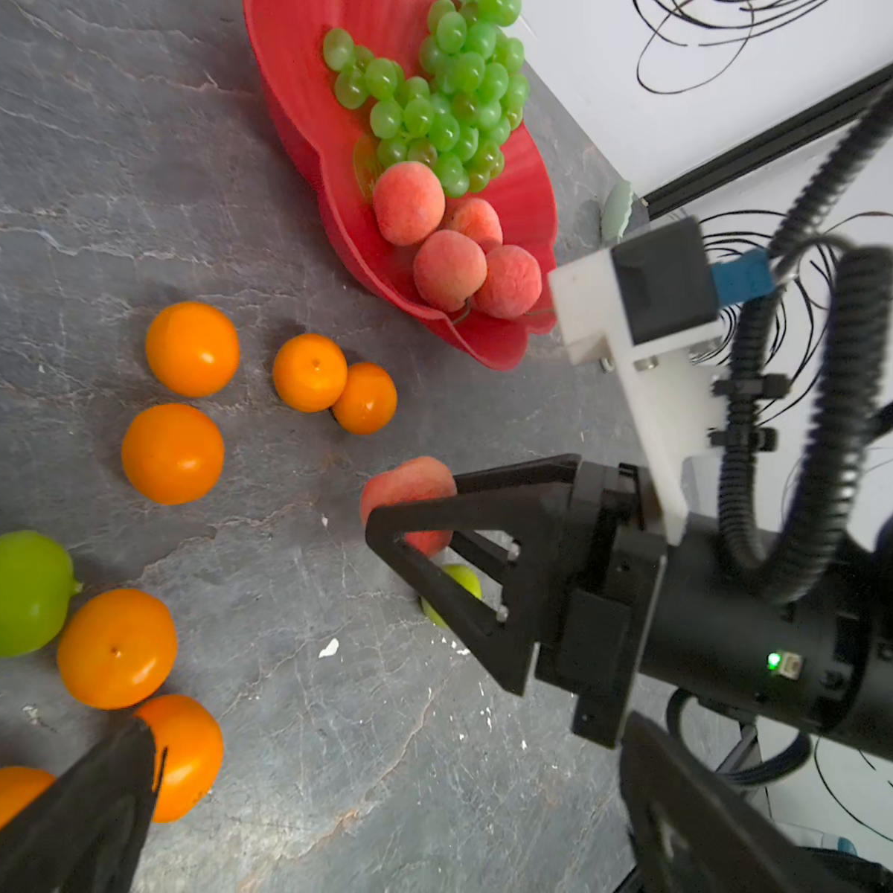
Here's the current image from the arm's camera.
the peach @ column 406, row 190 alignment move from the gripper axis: right 0.010 m and up 0.084 m
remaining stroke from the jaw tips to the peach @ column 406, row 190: 0.243 m
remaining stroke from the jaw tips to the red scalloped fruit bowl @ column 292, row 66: 0.249 m
